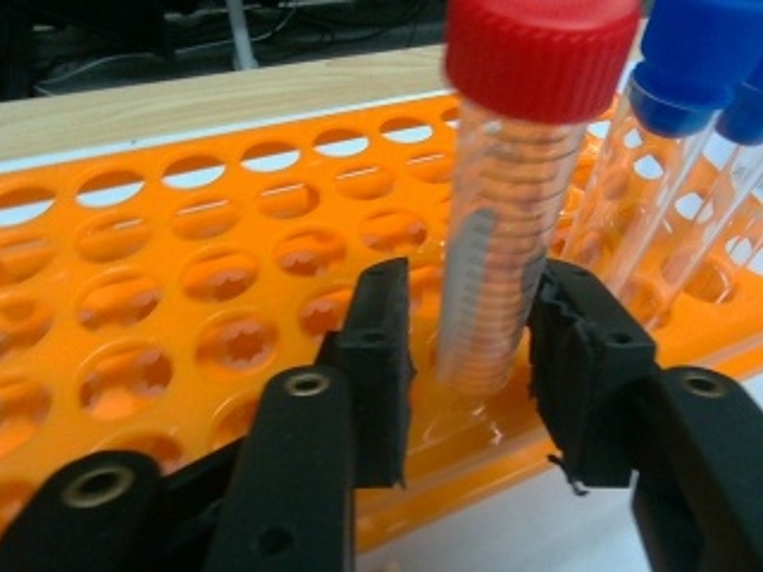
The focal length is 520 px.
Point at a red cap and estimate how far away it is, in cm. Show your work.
Location: (535, 51)
Edge pixels: (447, 61), (623, 61)
Apparent size = 623 - 447 = 176 px
Actual size ~ 1.7 cm
Distance from the camera = focal length * actual size / apparent size = 520 * 1.7 / 176 = 5.0 cm
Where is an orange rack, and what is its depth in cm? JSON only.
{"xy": [139, 275], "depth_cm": 12.5}
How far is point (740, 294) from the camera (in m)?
0.131
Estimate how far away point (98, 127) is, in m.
0.280
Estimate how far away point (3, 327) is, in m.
0.114
